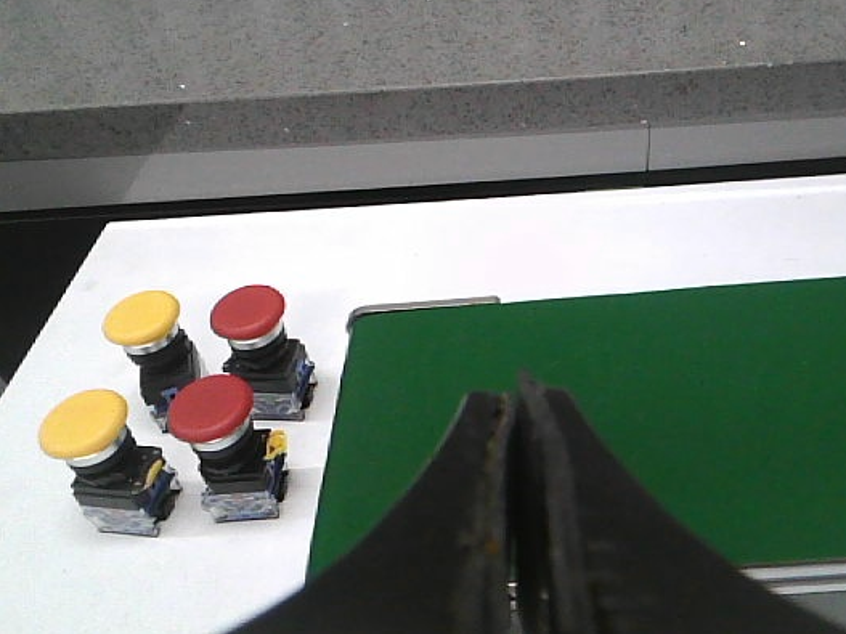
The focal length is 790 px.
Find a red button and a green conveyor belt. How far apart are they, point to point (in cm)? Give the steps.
Red button: pixel (248, 312), depth ≈ 40.6 cm
Green conveyor belt: pixel (829, 418), depth ≈ 33.7 cm
Difference in the image plane ≈ 27.3 cm
Depth difference = 40.6 − 33.7 = 6.9 cm
Total distance = √(difference in the image plane² + depth difference²) = √(27.3² + 6.9²) = 28.2 cm
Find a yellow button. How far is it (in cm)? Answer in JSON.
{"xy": [84, 424], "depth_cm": 35.5}
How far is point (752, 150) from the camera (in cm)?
58.0
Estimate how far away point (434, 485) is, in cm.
8.4
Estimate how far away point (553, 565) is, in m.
0.079
